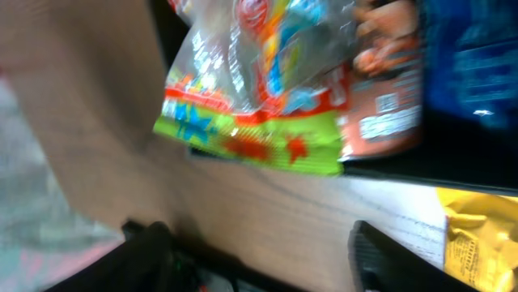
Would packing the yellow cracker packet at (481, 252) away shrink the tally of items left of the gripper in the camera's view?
no
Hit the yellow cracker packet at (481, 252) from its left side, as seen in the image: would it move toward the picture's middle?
no
